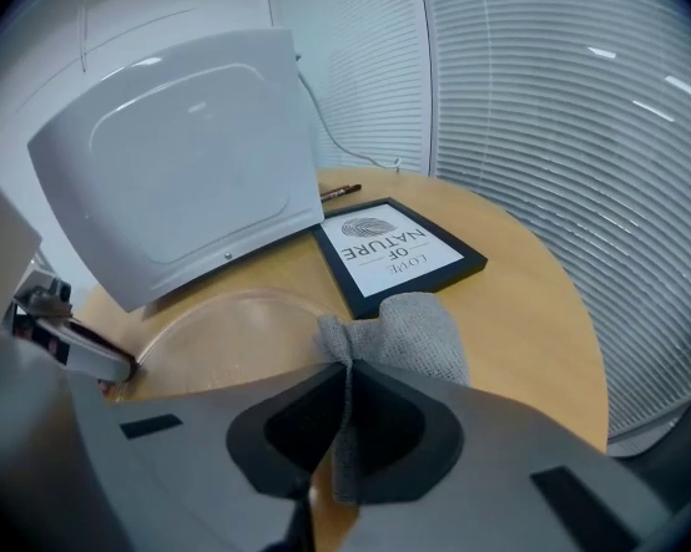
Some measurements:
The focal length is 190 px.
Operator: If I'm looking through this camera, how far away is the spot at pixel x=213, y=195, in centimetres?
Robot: 16.3 centimetres
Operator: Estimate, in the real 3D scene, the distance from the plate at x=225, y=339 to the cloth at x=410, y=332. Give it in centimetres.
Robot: 15.2 centimetres
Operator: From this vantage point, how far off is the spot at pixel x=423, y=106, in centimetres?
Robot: 39.6 centimetres
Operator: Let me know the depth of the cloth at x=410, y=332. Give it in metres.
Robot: 0.111 metres
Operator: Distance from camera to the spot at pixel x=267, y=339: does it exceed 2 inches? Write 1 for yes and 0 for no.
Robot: 1
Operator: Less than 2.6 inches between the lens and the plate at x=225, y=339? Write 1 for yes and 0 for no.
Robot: 0
